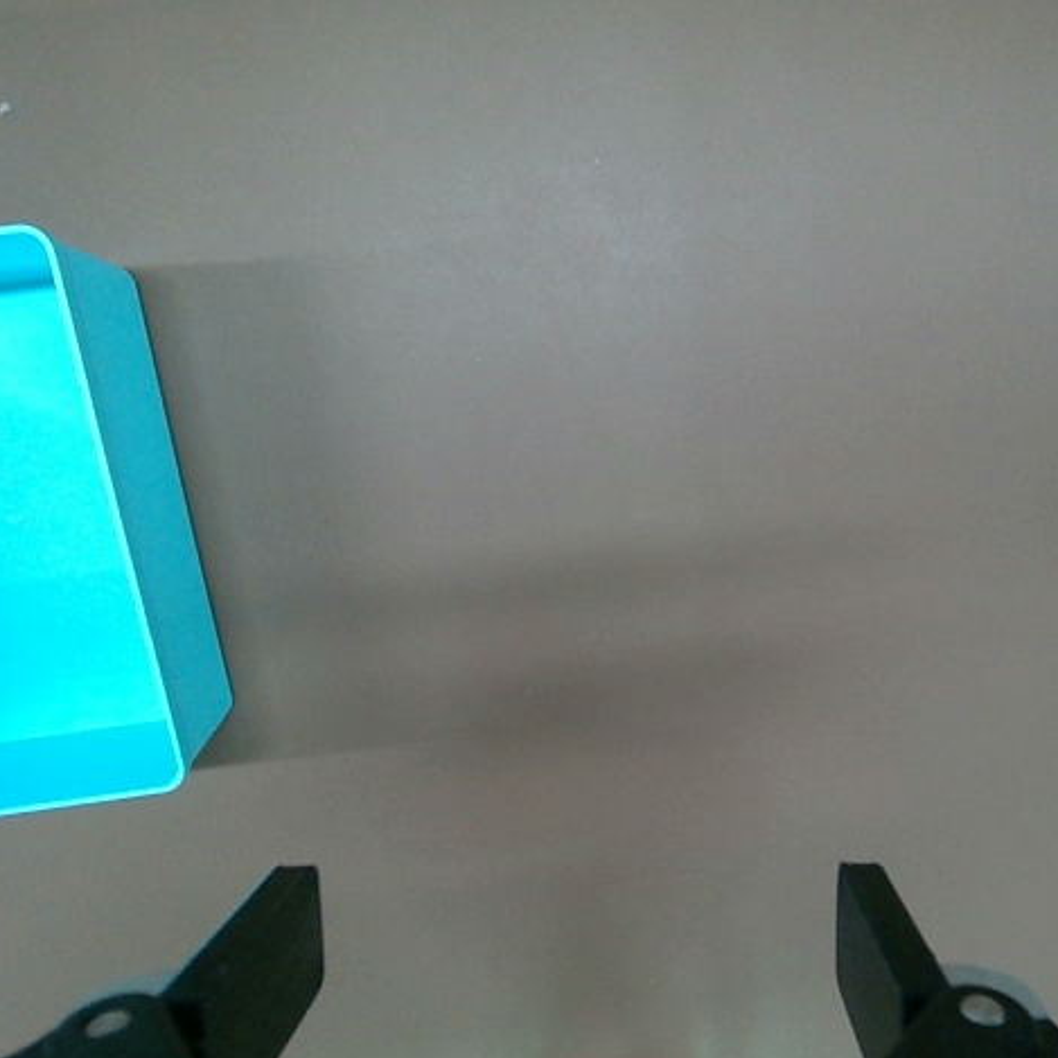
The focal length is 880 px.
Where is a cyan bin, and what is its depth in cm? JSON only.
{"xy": [68, 666], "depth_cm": 58.6}
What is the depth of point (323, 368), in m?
0.55
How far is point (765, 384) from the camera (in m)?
0.57
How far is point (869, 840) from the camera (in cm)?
65.8
